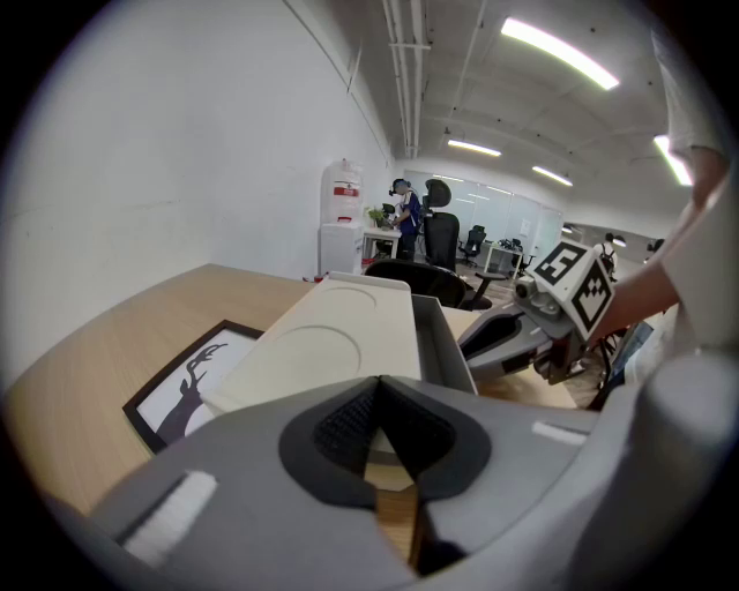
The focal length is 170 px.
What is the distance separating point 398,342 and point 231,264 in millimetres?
775

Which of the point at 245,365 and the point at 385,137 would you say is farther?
the point at 385,137

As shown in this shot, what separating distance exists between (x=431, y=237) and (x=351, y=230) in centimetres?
58.8

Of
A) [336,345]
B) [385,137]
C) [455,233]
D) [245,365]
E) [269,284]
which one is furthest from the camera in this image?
[385,137]

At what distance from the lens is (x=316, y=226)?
1225 mm

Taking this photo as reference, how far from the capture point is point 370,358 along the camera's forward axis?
0.140 m

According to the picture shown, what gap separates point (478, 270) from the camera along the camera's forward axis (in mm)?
3798

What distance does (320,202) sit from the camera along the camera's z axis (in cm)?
119.1

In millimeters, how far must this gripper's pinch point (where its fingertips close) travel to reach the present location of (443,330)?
139

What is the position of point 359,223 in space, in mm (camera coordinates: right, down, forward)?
(-89, -576, 1349)

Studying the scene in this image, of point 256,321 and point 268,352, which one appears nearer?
point 268,352

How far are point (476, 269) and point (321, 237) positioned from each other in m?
3.949

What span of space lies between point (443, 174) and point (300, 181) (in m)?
4.380

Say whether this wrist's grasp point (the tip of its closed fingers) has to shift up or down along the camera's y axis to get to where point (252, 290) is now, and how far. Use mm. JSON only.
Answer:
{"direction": "up", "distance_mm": 63}

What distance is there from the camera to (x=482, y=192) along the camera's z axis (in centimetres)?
368.6

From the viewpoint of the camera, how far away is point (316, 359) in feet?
0.427

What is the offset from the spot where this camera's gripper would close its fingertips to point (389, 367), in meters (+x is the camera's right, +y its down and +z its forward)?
(0.007, 0.006, 0.024)

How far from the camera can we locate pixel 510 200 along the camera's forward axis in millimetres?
3520

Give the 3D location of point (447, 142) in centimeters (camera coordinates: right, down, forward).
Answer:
(179.8, -356.4, 310.6)

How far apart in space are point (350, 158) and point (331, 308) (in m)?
1.891

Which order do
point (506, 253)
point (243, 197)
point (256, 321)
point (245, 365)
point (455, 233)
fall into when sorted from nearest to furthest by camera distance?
point (245, 365) → point (256, 321) → point (243, 197) → point (455, 233) → point (506, 253)

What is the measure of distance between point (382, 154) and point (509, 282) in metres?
3.804

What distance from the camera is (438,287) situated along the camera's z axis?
669 mm

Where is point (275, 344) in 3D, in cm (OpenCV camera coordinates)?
(-8.2, 4.3, 13.6)

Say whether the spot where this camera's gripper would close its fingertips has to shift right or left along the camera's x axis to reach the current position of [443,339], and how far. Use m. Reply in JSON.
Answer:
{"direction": "right", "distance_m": 0.087}

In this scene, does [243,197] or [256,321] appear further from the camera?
[243,197]

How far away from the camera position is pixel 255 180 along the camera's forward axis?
2.012 feet
